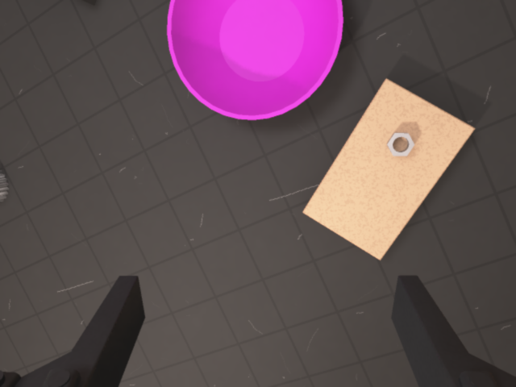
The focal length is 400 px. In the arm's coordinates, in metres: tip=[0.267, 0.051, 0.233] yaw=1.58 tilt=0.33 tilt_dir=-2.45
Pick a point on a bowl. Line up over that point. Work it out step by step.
Bowl: at (254, 52)
Going straight down, the gripper lands at: (317, 191)
Error right in the image ~ -0.054 m
Error up in the image ~ 0.109 m
Image right, in the arm's axes = (cos(yaw), sin(yaw)) = (cos(1.58), sin(1.58)) = (-0.009, 1.000)
Image up, in the arm's axes = (-sin(yaw), cos(yaw)) = (-1.000, -0.009)
Move = error right * image right + error up * image up = -0.054 * (-0.009, 1.000) + 0.109 * (-1.000, -0.009) = (-0.109, -0.055) m
Target = tip + move = (0.267, 0.051) + (-0.109, -0.055) = (0.158, -0.004) m
Length of the move = sqrt((-0.109)**2 + (-0.055)**2) = 0.122 m
Already lined up (within 0.02 m)? 0.122 >= 0.02, so no
